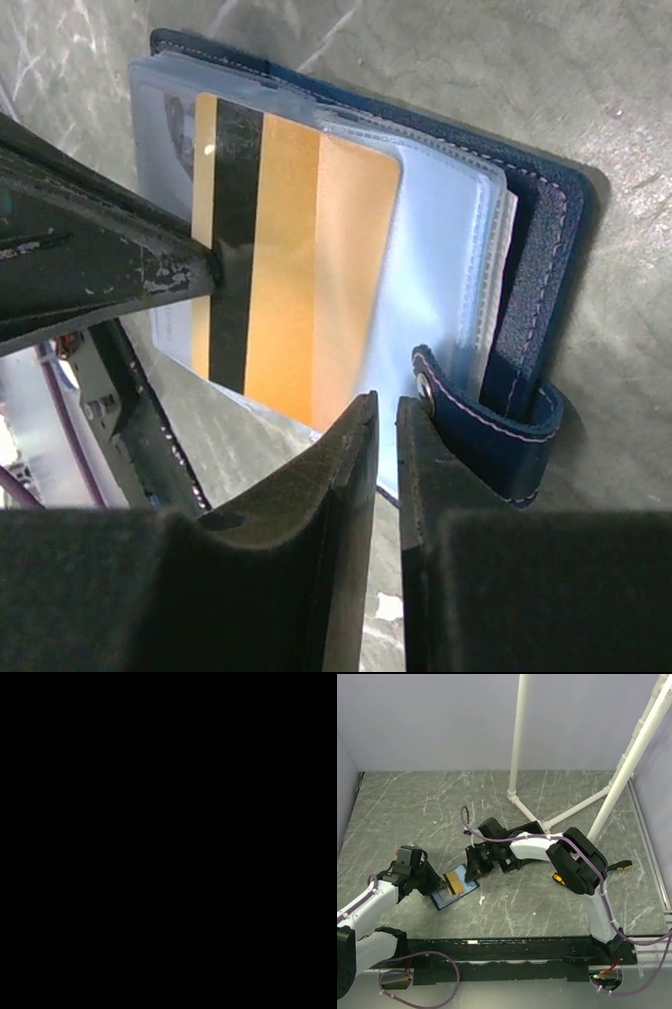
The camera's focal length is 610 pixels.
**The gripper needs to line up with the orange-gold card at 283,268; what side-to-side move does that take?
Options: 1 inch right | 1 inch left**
1 inch left

